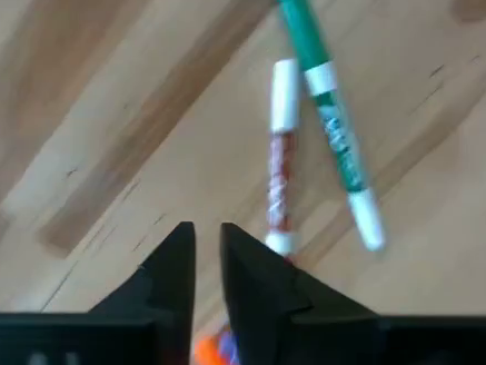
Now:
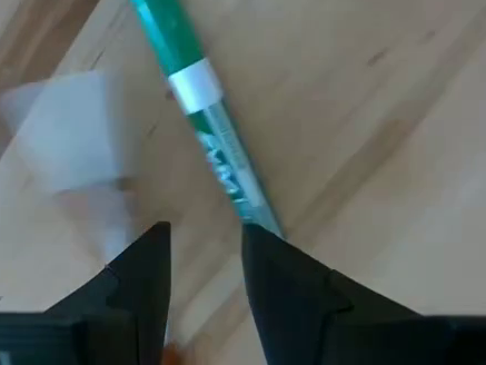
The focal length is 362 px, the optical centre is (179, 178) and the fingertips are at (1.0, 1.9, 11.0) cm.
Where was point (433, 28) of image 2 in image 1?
[479, 53]
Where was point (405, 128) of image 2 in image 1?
[453, 122]
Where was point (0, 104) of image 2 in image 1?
[185, 87]
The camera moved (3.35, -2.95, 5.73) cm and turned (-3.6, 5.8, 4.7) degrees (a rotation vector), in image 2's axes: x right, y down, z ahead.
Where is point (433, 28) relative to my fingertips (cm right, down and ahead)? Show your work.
In image 1: (479, 53)
Lens distortion: small, but there's too little parallax to triangulate reliably
Estimated depth ≈ 10.0 cm
Right of the camera = (x - centre x) * depth / focal length = (433 - 179) * 10.0 / 362 = 7.0 cm
Down from the camera = (y - centre y) * depth / focal length = (28 - 178) * 10.0 / 362 = -4.1 cm
Offset = (right, down, depth) - fingertips = (7.0, -4.1, 10.0) - (1.0, 1.9, 11.0) = (6.0, -6.0, -1.0) cm
Would closing now pinch that exact spot? no
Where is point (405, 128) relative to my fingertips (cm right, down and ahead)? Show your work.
In image 1: (453, 122)
Lens distortion: small
Corrected for the turn = (453, 122) rotated by (3.6, -5.8, -4.7) degrees = (396, 83)
Parallax in y = 83 - 128 = -45 px
Pixels from centre = 83 - 178 = -95 px
Depth = (focal length * move down - pixels from centre * move ahead) / parallax = (362 * (-2.95) - (-95) * 5.73) / (-45) = (-1067.9 - (-544.35)) / (-45) = -523.55 / (-45) = 11.6 cm
Right of the camera = (x - centre x) * depth / focal length = (405 - 179) * 11.6 / 362 = 7.2 cm
Down from the camera = (y - centre y) * depth / focal length = (128 - 178) * 11.6 / 362 = -1.6 cm
Offset = (right, down, depth) - fingertips = (7.2, -1.6, 11.6) - (1.0, 1.9, 11.0) = (6.2, -3.5, 0.6) cm
Would closing now pinch that exact spot? no
